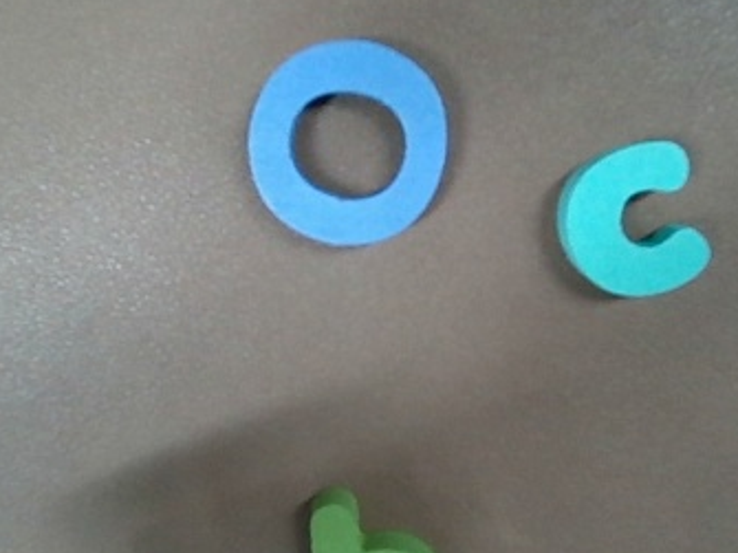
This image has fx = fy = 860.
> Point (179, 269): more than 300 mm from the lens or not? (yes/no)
no
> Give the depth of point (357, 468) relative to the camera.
156 mm
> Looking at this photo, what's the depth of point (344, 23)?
144 mm
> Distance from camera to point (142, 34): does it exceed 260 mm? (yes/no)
no
